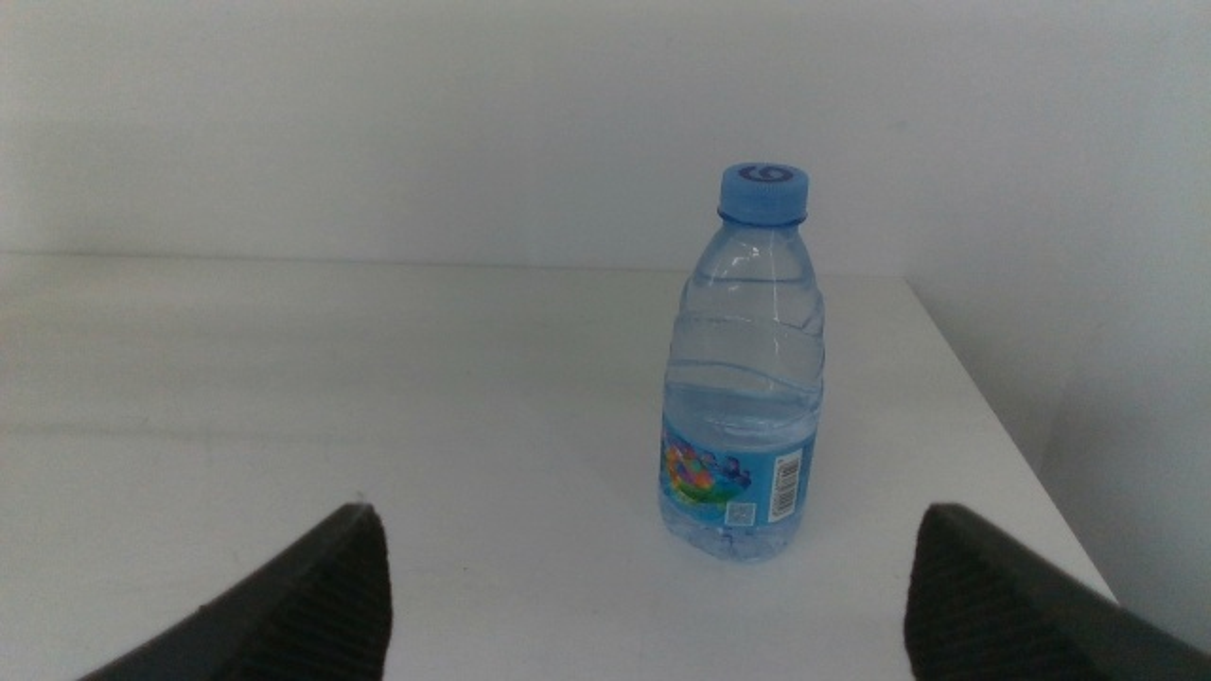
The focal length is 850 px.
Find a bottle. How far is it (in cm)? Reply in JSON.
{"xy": [746, 349], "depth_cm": 32.6}
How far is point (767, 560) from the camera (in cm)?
37.9
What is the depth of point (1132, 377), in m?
0.59
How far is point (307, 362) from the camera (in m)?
0.52
